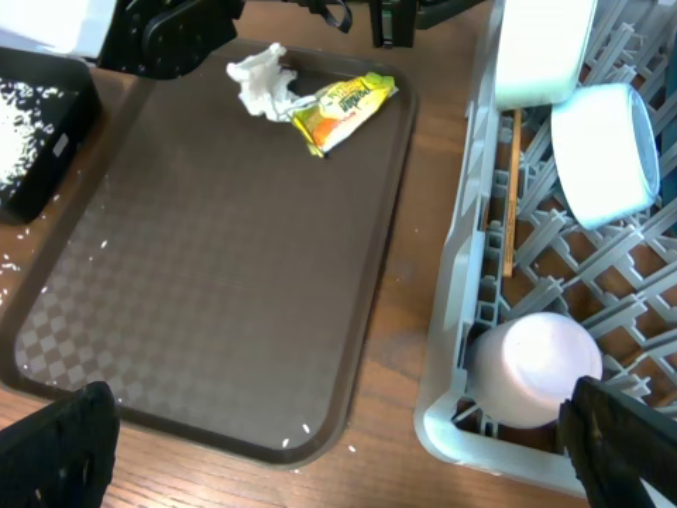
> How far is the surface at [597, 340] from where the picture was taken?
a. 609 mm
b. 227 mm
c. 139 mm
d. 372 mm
d
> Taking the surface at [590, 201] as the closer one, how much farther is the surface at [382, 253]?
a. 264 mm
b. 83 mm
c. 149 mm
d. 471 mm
b
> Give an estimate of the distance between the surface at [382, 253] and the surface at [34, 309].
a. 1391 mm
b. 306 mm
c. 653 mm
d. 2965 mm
b
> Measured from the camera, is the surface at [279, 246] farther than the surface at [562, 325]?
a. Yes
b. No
a
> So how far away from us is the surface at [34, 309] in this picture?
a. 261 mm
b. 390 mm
b
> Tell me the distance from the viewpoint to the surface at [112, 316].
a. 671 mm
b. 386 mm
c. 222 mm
b
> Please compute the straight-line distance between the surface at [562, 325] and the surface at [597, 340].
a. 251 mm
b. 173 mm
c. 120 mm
c
